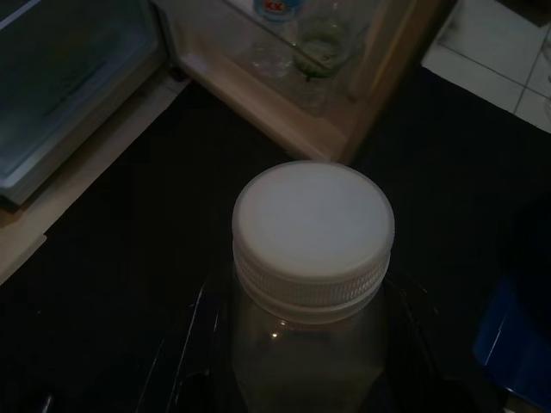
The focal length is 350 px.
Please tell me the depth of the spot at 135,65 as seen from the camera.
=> 0.455 metres.
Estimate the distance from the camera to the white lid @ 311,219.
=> 0.076 metres.
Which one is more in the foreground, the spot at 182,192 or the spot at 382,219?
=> The spot at 382,219.
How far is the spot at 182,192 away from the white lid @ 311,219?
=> 0.378 metres.
